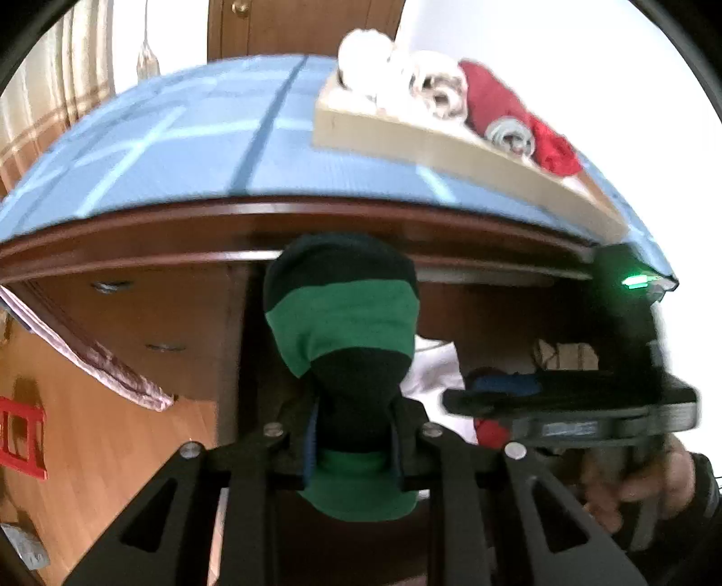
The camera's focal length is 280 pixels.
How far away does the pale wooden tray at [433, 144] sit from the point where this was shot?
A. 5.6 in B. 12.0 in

A.

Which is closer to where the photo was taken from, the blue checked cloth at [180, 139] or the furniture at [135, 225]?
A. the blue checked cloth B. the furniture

B.

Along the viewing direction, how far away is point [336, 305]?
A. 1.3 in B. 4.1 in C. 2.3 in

B.

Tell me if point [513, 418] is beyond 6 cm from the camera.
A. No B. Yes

B.

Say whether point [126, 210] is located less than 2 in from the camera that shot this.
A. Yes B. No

B.

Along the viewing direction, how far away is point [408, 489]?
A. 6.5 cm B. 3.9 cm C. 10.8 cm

A.

